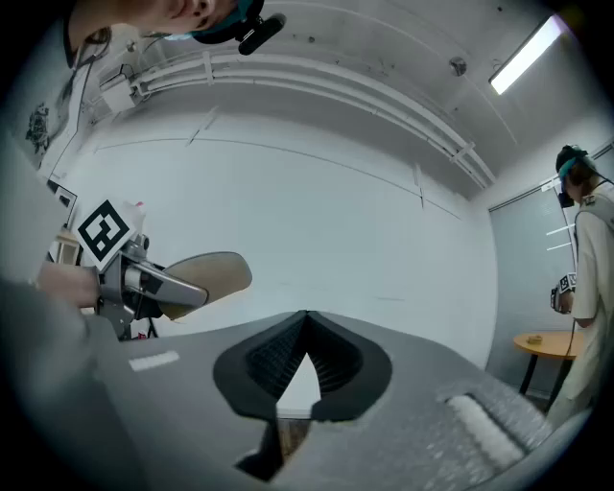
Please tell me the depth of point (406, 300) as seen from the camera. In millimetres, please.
Around 992 mm.
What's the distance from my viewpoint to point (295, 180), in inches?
It's 41.4 in away.
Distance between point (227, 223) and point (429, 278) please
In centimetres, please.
Just about 171.6 cm.
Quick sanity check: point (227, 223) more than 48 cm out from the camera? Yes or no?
Yes
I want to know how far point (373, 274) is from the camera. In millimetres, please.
Roughly 995 mm from the viewpoint.
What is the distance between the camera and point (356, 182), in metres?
About 1.145 m.
